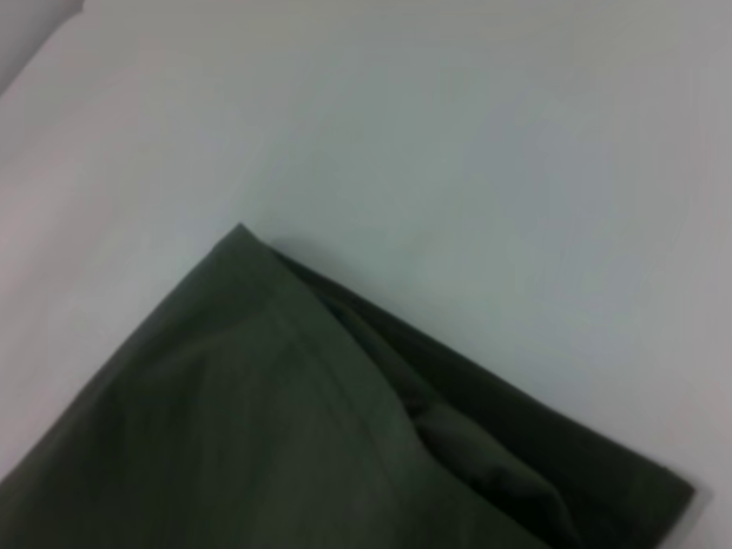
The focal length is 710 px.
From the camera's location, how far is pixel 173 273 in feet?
1.32

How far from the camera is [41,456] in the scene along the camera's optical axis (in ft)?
1.21

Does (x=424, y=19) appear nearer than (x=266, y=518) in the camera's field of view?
No

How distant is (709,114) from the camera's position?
282mm

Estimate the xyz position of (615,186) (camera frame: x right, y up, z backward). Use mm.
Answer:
(100, 35, -286)

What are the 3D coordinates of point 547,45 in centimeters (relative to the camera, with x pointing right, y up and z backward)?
(8.9, 11.2, -35.1)

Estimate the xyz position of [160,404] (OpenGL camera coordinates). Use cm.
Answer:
(-9.8, -6.3, -34.5)

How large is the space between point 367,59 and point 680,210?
8.69 inches

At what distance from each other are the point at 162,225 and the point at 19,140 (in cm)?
27.3

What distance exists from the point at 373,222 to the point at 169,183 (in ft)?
0.60

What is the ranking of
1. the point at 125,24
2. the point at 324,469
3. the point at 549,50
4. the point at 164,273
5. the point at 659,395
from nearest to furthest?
the point at 659,395
the point at 324,469
the point at 549,50
the point at 164,273
the point at 125,24

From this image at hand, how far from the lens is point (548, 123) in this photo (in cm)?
32.3

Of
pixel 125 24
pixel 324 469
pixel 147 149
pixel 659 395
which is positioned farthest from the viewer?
pixel 125 24

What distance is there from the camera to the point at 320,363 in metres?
0.31

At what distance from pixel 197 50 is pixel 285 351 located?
32.2 cm

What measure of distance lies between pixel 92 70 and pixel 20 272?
0.730 ft

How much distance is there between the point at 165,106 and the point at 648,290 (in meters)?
0.39

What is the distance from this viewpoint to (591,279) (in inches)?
10.58

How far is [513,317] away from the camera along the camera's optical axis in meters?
0.28

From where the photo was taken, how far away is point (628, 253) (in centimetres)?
26.7

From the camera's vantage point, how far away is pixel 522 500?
0.23 meters

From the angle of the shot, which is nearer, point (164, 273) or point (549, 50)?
point (549, 50)

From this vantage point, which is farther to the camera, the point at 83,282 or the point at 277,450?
the point at 83,282
